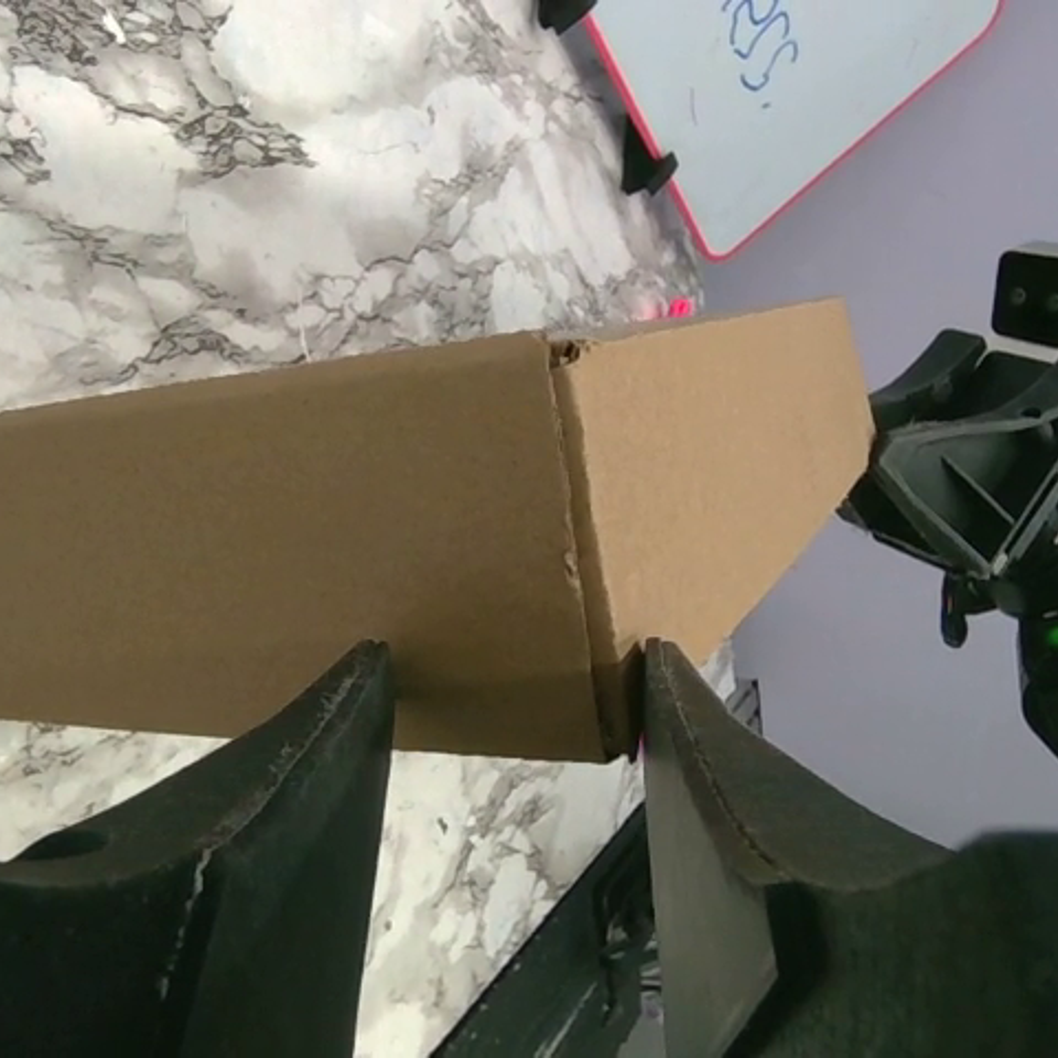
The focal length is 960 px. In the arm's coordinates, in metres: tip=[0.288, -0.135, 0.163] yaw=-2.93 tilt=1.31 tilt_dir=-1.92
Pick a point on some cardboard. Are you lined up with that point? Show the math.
Cardboard: at (516, 501)
Where the gripper would land if lowered vertically: (209, 655)
Error right in the image ≈ -0.013 m (measured parallel to the ground, though from here the point appears right of the landing spot)
Error up in the image ≈ 0.023 m
Image right, in the arm's axes = (cos(yaw), sin(yaw)) = (cos(-2.93), sin(-2.93)) = (-0.978, -0.210)
Image up, in the arm's axes = (-sin(yaw), cos(yaw)) = (0.210, -0.978)
Move = error right × image right + error up × image up = -0.013 × (-0.978, -0.210) + 0.023 × (0.210, -0.978) = (0.018, -0.020) m
Target = tip + move = (0.288, -0.135) + (0.018, -0.020) = (0.306, -0.155) m
Length of the move = √(0.018² + (-0.020)²) = 0.027 m
Lined up (within 0.02 m)? 0.027 ≥ 0.02, so no
